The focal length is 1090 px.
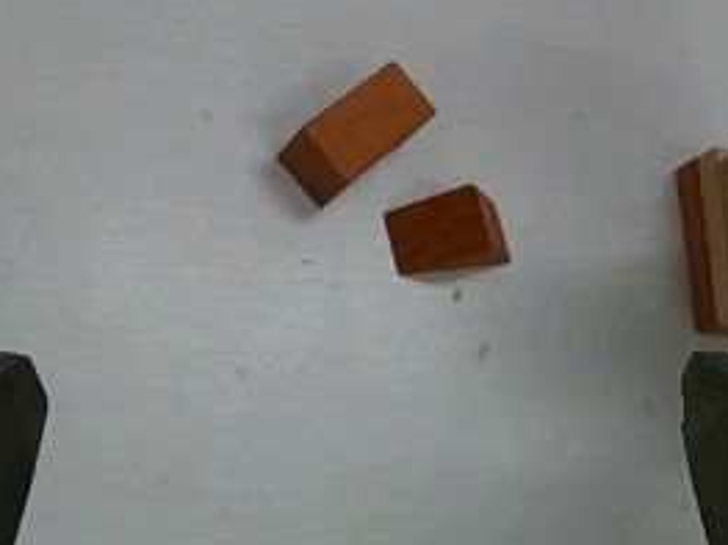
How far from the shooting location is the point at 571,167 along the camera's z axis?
20.58 inches

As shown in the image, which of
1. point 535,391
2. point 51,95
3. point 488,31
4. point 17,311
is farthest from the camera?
point 488,31

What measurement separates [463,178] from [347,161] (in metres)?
0.079

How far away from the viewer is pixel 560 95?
53.5cm

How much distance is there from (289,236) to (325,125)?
4.8 centimetres

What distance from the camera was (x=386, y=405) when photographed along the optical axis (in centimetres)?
44.2

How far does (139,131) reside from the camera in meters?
0.433

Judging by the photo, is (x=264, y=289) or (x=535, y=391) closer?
(x=264, y=289)

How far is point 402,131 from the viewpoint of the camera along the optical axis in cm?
45.0

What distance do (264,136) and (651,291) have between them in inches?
7.97

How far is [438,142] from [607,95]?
4.29 inches

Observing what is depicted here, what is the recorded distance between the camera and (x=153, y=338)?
410 millimetres

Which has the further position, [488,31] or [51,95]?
[488,31]

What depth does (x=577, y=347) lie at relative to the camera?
49.1 cm

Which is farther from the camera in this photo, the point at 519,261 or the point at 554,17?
the point at 554,17

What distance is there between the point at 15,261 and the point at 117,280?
0.123ft

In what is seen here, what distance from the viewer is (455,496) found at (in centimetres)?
44.2

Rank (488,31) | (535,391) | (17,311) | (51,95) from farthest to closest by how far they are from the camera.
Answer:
(488,31) > (535,391) > (51,95) > (17,311)

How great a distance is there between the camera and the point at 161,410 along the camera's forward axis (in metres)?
0.403

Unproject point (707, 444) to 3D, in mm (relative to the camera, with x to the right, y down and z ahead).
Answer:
(45, 22, 140)

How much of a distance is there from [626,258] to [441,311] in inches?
4.33

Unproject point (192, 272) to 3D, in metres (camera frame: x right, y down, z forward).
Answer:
(-0.067, 0.000, 0.425)

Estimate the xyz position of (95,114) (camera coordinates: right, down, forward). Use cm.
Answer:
(-10.5, -6.2, 42.7)
